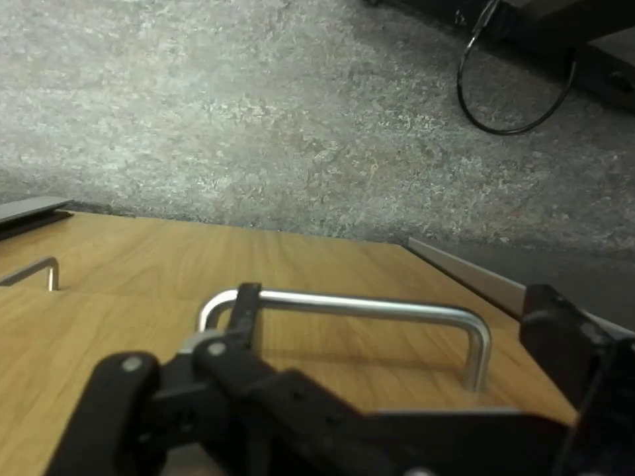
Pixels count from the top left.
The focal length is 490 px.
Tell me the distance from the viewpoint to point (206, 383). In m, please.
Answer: 0.109m
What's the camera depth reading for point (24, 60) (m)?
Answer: 0.800m
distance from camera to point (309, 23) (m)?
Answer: 0.843m
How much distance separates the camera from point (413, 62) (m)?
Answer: 0.874m
